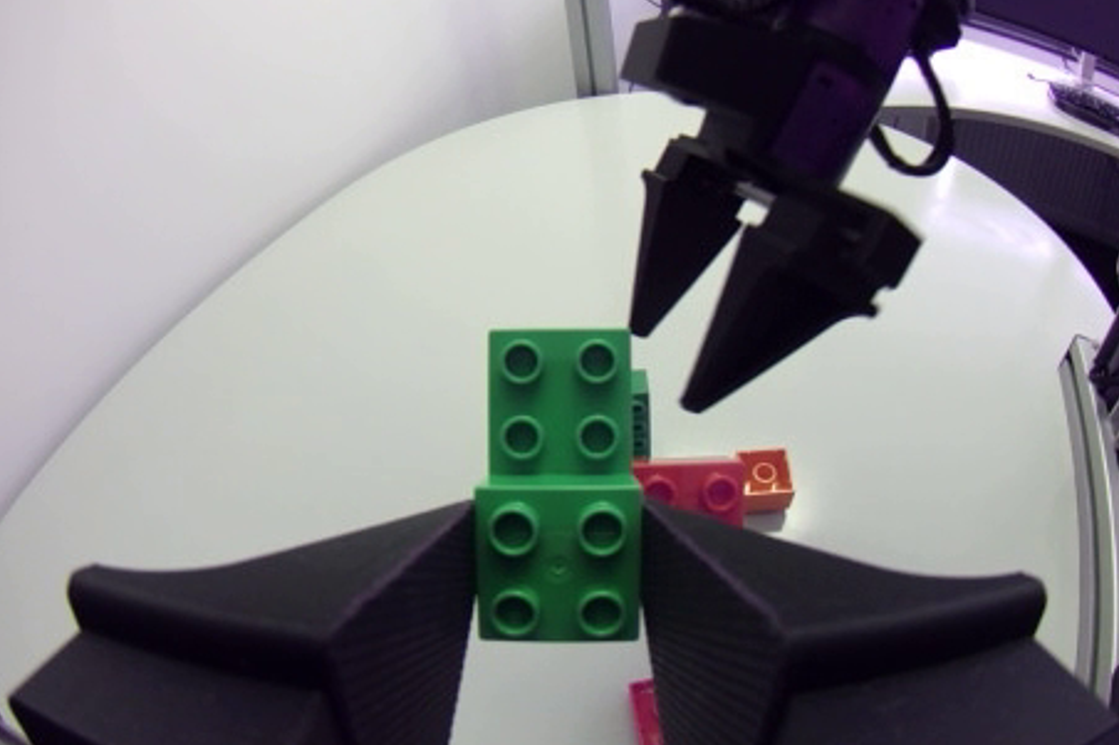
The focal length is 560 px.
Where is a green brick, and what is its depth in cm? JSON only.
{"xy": [560, 429], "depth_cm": 12.1}
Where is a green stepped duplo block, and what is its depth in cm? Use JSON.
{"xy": [555, 525], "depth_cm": 10.3}
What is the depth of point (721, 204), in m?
0.251
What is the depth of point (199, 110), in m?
0.519
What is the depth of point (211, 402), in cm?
44.9
